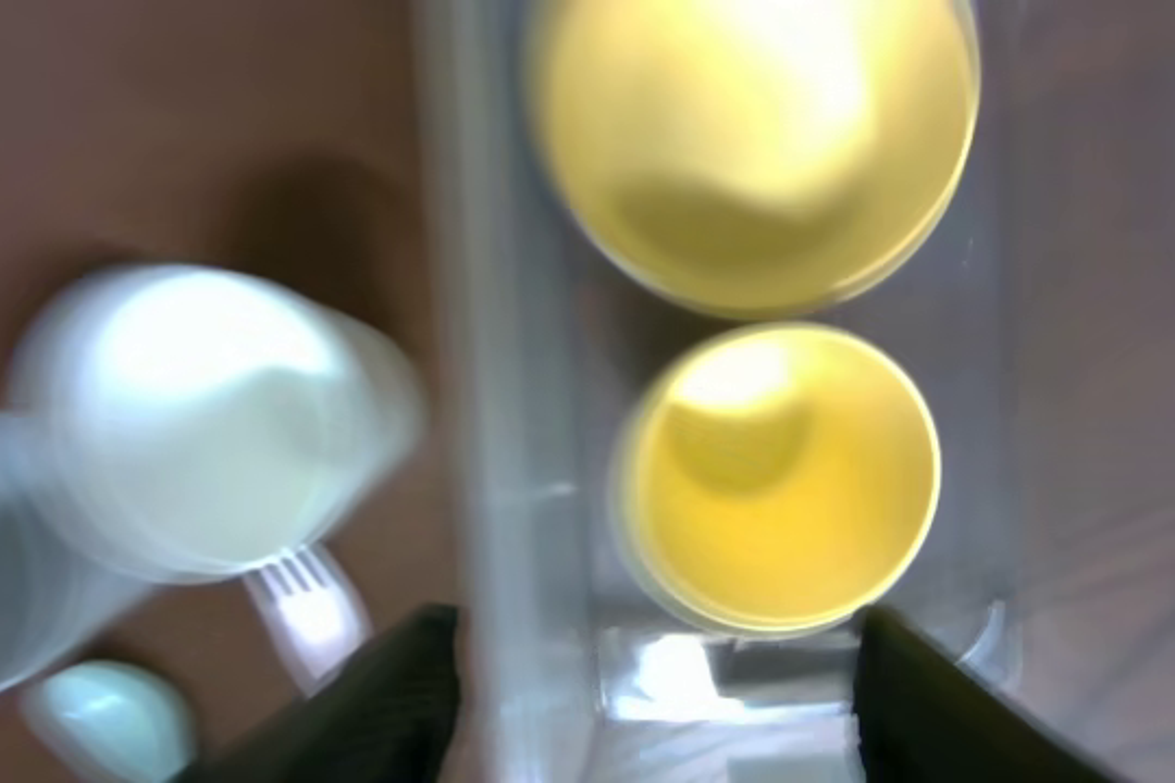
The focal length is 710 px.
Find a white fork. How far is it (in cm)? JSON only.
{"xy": [303, 594], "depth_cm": 26.6}
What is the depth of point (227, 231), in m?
0.261
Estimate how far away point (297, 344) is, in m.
0.192
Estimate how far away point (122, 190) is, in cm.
26.0
